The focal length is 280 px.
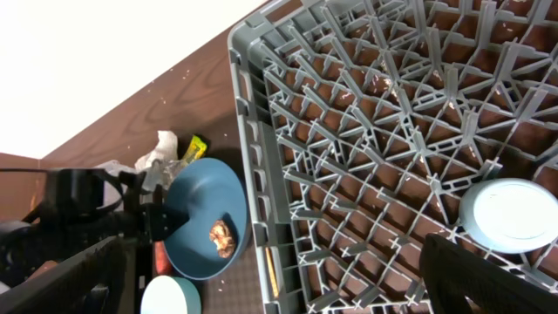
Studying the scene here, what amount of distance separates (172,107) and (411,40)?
51.9 cm

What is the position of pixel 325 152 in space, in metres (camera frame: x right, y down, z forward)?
(0.074, -0.005, 0.427)

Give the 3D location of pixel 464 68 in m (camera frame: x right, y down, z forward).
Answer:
(0.234, -0.108, 0.348)

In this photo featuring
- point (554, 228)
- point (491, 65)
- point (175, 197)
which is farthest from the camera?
point (175, 197)

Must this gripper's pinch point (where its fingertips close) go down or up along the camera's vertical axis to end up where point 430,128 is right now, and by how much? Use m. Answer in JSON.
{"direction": "up", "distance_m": 0.069}

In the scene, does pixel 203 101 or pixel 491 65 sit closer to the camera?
pixel 491 65

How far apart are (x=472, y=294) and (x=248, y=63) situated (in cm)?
47.5

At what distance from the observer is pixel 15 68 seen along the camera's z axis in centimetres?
62.9

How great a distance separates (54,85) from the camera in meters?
0.696

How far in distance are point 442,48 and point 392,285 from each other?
31.4 centimetres

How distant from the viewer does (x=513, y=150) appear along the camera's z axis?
31.0cm

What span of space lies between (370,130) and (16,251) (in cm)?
46.3

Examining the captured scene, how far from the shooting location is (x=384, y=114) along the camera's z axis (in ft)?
1.303

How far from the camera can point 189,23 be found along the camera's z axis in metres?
0.601

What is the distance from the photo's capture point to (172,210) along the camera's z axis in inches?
20.45

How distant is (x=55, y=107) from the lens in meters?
0.772

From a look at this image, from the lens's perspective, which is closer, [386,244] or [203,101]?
[386,244]

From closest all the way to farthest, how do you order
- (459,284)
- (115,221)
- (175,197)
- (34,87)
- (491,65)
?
(459,284) < (491,65) < (115,221) < (175,197) < (34,87)

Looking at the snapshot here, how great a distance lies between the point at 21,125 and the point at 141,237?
670 mm

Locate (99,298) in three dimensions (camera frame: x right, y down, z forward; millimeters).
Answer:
(-49, 39, 77)

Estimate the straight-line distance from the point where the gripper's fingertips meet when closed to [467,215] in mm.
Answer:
256

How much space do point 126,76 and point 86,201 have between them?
426 mm

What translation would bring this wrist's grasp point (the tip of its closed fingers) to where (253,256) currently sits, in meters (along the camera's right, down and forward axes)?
(-0.038, 0.133, 0.374)

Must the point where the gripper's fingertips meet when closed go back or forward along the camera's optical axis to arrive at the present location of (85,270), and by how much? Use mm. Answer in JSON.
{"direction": "back", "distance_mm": 23}

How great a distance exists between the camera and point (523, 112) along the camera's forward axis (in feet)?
1.013

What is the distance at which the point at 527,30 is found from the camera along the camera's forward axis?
1.080ft
